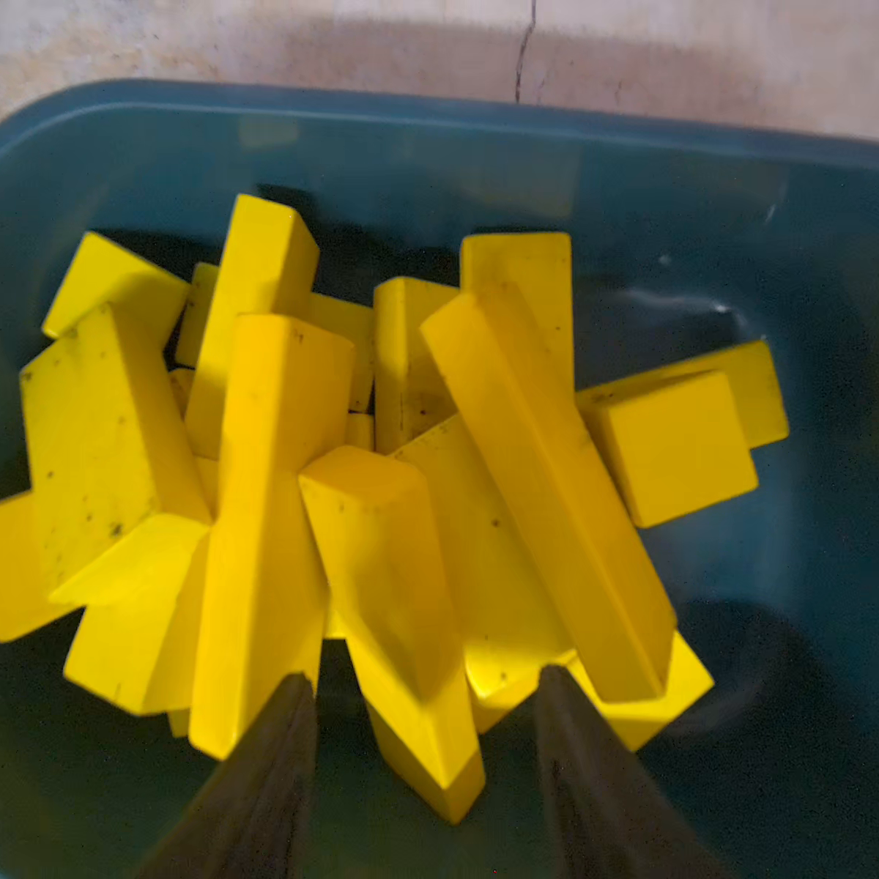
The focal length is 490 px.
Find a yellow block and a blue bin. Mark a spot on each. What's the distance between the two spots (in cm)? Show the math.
Yellow block: pixel (290, 379), depth ~ 10.7 cm
Blue bin: pixel (866, 587), depth ~ 13.7 cm
Offset across the image ~ 16.1 cm
Depth offset = 13.7 - 10.7 = 3.0 cm
Distance = sqrt(offset across the image**2 + depth offset**2) = sqrt(16.1**2 + 3.0**2) = 16.4 cm
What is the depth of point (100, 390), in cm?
10.9
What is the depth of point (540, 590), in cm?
12.0
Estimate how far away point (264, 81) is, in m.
0.167
